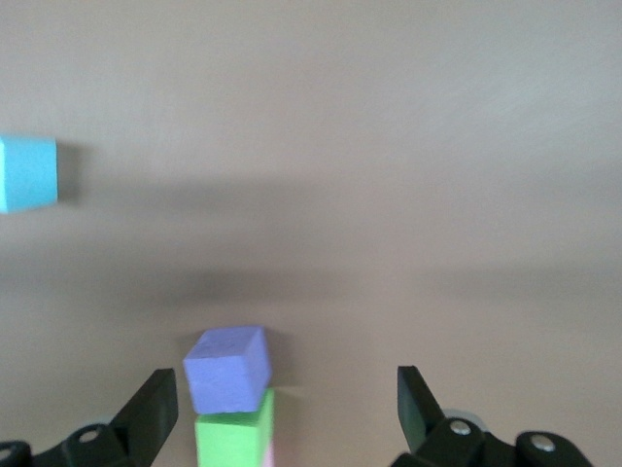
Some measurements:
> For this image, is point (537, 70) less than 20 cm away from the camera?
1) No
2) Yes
1
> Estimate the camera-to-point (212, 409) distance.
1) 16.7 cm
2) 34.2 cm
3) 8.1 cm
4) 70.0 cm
2
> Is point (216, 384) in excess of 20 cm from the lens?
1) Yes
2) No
1
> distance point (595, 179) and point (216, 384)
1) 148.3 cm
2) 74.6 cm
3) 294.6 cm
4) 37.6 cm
4
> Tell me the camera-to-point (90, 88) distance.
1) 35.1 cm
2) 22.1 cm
1
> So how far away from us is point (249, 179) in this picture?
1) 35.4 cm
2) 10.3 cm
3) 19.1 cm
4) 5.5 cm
1
